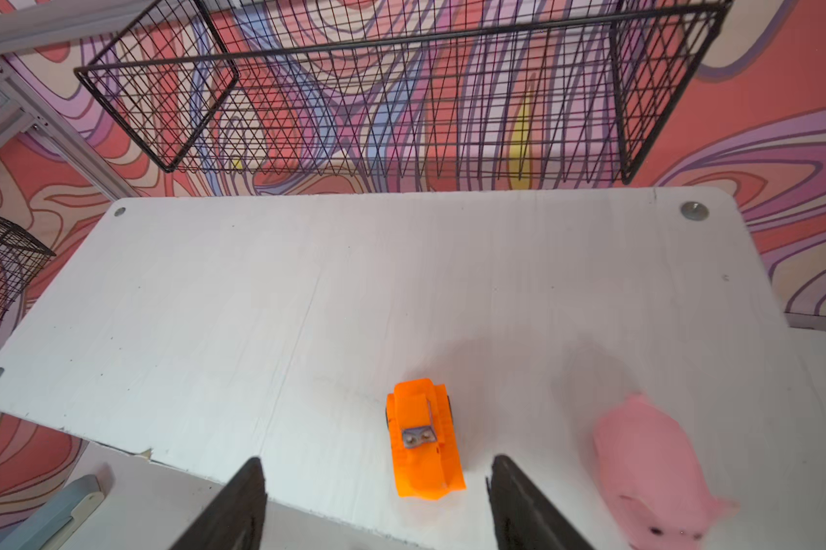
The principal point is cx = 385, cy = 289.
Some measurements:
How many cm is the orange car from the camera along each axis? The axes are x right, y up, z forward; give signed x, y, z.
(2.1, -6.3, 13.4)

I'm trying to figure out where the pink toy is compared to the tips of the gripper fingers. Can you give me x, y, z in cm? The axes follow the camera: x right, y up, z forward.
(9.4, -1.5, 1.1)

